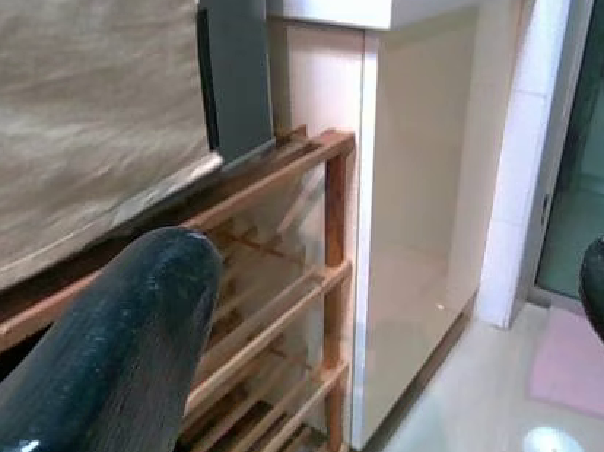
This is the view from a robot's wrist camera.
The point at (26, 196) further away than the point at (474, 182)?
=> no
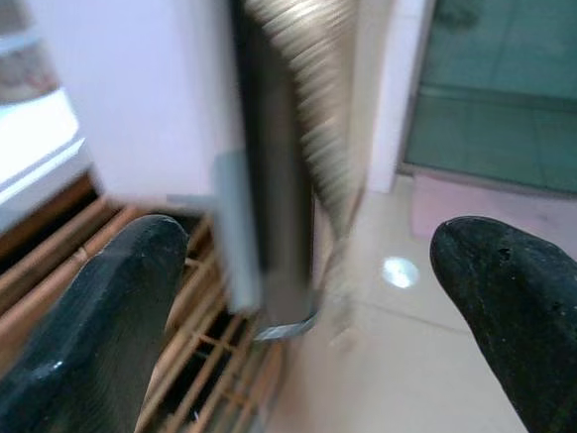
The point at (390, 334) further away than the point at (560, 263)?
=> yes
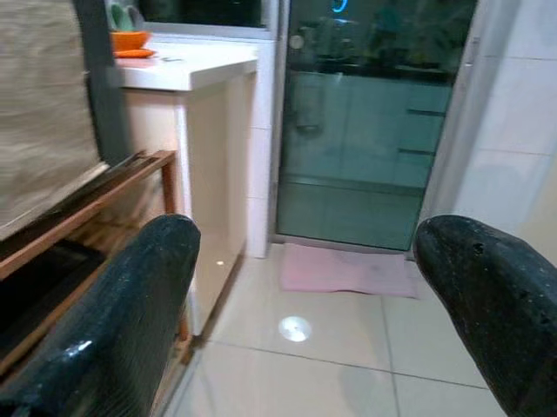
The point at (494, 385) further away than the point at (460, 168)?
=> no
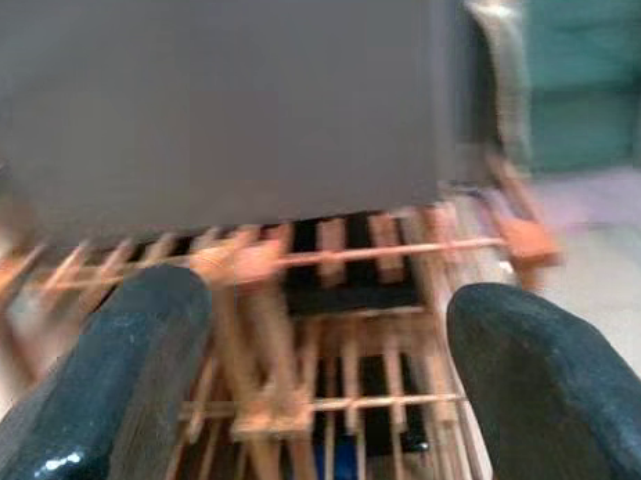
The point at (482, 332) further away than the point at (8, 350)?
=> no
